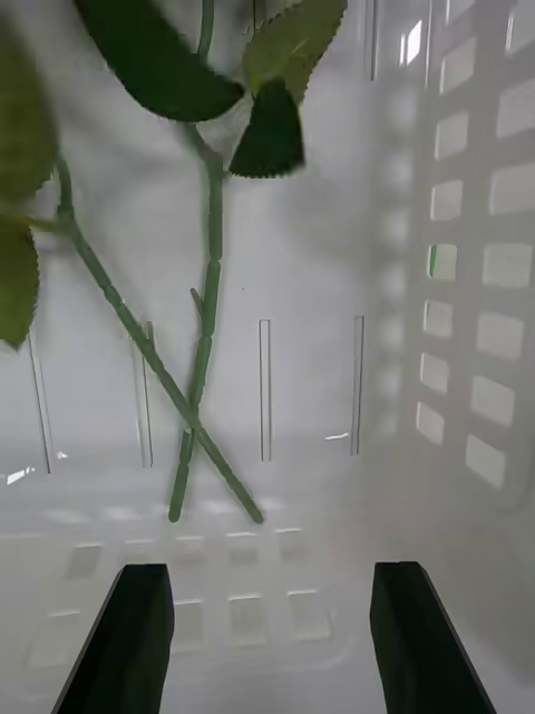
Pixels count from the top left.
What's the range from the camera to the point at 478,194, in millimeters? 166 mm
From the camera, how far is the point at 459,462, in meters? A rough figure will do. 0.19 m
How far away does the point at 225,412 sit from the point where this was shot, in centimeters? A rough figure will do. 22 cm
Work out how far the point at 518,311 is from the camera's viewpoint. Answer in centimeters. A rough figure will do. 15 cm
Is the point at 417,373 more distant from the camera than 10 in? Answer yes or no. no
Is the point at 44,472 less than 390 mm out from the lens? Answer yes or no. yes
